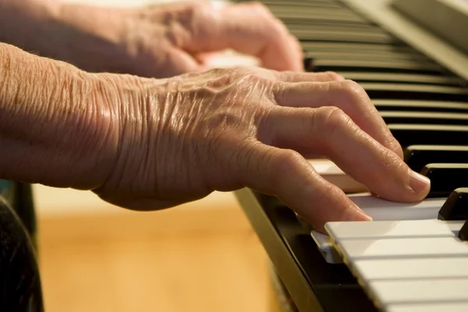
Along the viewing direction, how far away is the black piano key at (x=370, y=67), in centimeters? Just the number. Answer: 63.8
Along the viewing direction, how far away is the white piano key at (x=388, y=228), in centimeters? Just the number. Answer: 43.6
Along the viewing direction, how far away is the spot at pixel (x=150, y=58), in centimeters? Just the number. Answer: 66.9
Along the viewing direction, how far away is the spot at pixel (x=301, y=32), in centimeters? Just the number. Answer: 72.6
